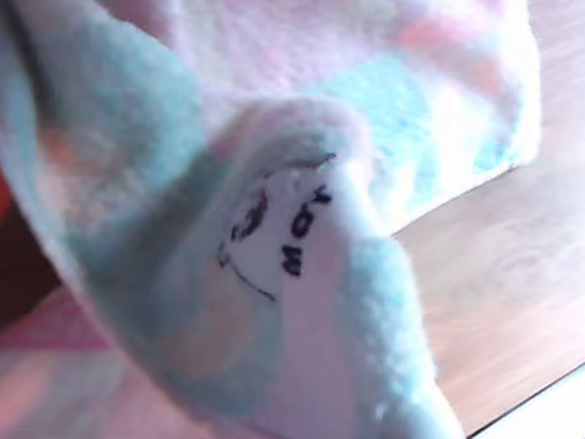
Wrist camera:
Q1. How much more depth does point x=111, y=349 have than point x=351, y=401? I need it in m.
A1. 0.16 metres.

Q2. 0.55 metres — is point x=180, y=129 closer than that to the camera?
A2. Yes.

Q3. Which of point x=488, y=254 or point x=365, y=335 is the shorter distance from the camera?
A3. Point x=365, y=335.

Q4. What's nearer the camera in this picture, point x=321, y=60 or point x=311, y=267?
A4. Point x=311, y=267.

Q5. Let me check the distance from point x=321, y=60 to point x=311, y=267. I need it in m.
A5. 0.19 metres.

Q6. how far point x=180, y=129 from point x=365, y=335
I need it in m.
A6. 0.16 metres.

